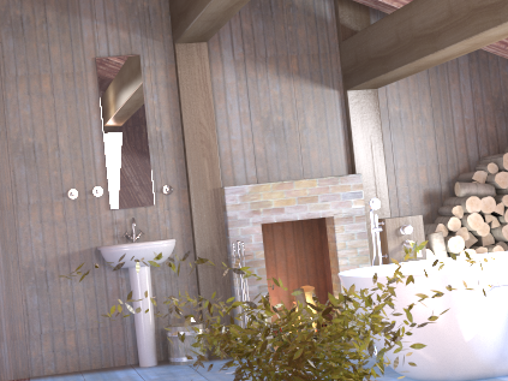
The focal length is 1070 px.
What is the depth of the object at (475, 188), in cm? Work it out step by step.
Endpoints: (454, 188), (495, 190)
Physical size ≈ 32.9 cm
Size in pixels = √((495 − 454)² + (190 − 188)²) = 41 px
Depth = focal length × physical size ÷ size in pixels = 1070 × 32.9 ÷ 41 = 858.6 cm
